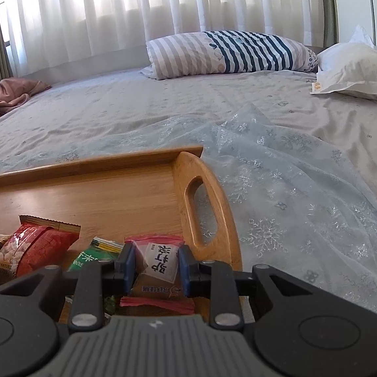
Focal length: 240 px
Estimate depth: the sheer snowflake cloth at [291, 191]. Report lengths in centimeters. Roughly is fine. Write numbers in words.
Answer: Twenty-five centimetres
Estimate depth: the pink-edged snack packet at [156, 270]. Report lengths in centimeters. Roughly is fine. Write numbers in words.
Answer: Twelve centimetres
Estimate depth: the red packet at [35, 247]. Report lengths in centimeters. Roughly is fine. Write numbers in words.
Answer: Fifteen centimetres
